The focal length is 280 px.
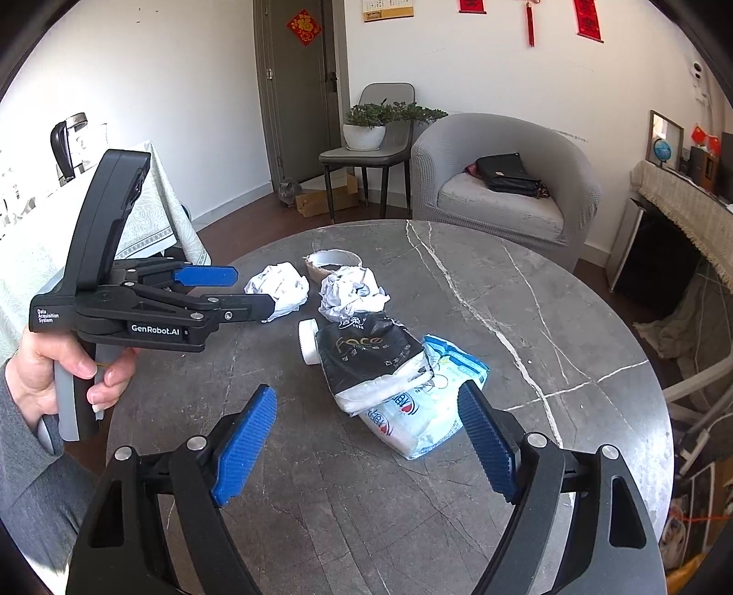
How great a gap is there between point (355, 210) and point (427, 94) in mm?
868

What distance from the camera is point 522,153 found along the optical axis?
104.4 cm

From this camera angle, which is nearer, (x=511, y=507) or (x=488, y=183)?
(x=511, y=507)

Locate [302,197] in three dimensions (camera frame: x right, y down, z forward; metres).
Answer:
(-0.433, -0.759, 1.772)

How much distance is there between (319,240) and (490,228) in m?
0.784

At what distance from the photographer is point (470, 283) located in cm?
25.7

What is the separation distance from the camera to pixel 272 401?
4.25 inches

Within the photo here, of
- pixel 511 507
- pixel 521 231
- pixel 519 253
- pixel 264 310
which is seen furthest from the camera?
pixel 521 231

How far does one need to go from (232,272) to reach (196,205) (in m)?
2.008

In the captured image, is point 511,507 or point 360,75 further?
point 360,75

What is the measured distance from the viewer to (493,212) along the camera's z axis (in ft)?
2.848

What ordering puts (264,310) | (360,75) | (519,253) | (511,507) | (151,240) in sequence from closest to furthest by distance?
(511,507) < (264,310) < (519,253) < (151,240) < (360,75)

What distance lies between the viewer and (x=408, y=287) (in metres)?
0.257

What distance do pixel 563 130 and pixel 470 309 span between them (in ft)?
4.738

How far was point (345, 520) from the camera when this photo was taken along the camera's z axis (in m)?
0.114

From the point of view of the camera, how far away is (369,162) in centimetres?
117.2

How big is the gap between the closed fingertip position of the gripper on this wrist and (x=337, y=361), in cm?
3.5

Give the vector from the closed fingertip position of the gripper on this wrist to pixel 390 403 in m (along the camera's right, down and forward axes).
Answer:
(0.012, 0.015, 0.019)

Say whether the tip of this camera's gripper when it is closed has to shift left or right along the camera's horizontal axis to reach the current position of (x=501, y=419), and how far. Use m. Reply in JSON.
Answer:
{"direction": "right", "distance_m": 0.045}

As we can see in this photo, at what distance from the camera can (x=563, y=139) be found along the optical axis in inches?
33.27

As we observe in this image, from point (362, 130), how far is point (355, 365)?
1374 mm

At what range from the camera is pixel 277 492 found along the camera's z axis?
12.6 centimetres

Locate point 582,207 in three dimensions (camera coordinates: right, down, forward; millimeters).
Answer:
(714, -335, 681)

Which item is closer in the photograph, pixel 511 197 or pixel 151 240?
pixel 151 240

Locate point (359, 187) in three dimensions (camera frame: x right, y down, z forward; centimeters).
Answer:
(-4.4, -80.9, 175.3)

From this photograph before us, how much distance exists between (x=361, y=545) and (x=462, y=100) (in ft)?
5.466

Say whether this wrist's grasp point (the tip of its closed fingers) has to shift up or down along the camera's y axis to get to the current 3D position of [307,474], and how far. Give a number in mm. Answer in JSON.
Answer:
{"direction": "down", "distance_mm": 56}
